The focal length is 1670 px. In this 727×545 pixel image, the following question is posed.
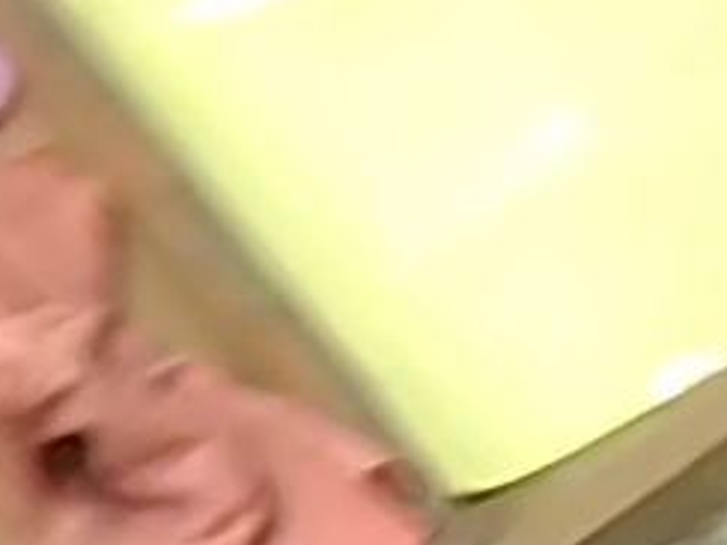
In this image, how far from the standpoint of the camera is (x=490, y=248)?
1.651 feet

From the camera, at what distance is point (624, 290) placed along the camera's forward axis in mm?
501

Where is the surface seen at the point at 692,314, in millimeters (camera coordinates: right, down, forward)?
(99, 12, 498)

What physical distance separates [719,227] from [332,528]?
17.5 cm

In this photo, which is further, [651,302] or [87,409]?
[651,302]

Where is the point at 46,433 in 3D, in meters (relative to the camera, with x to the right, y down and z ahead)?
(-0.076, 0.039, 0.403)

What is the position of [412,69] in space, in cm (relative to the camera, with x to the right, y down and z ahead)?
(1.5, -6.1, 50.9)

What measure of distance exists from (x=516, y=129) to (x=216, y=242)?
10.3 cm

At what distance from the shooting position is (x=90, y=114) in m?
0.49

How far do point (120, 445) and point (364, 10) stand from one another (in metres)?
0.17

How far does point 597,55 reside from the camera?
0.51m

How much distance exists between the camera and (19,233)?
18.63 inches

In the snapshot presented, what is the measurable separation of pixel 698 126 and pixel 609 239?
0.04 metres

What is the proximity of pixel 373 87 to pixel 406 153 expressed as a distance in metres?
0.02

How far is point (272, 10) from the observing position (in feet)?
1.65

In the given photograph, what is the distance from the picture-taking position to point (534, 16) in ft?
1.69

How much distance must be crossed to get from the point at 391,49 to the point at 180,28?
64 mm

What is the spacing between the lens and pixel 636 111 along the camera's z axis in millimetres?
510

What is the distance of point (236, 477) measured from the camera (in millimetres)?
411
